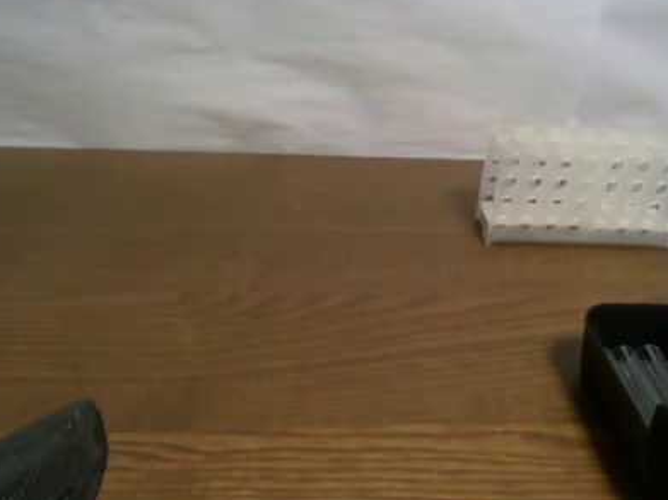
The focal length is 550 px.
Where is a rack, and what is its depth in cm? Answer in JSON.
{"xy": [588, 188], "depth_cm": 46.9}
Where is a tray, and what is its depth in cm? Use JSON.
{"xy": [638, 348], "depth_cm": 35.9}
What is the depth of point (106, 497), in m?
0.26
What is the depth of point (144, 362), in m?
0.34
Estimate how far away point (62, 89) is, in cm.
58.4
